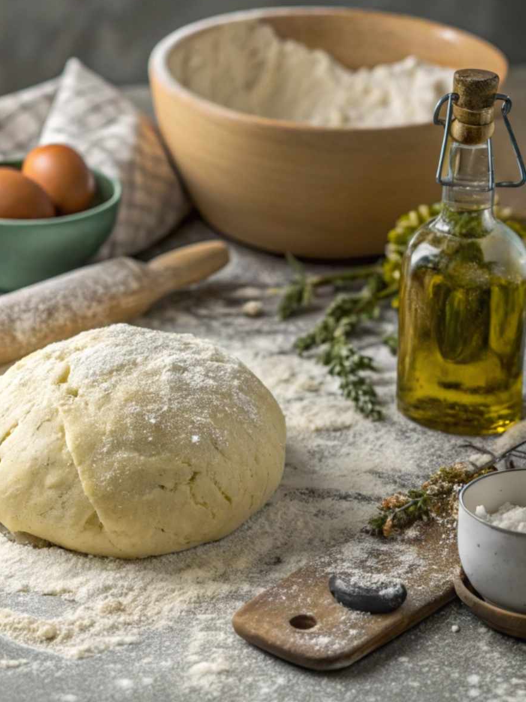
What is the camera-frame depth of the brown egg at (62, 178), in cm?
106.5
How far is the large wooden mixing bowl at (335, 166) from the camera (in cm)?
107.3
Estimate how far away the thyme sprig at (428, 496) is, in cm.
85.4
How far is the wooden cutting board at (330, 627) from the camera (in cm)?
80.2
